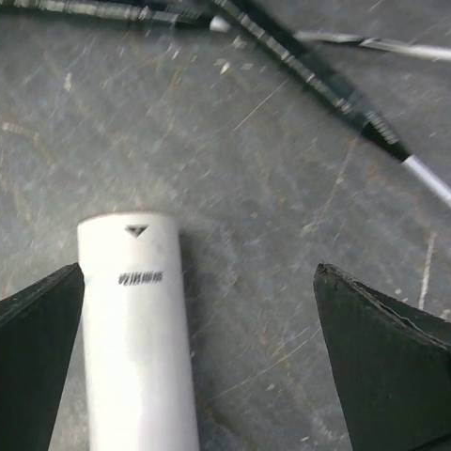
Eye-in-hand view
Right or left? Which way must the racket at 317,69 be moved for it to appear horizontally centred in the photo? Left
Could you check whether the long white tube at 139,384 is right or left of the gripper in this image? Left
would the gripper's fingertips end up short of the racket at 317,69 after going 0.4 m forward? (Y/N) N
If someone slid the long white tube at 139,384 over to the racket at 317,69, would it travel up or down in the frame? Up
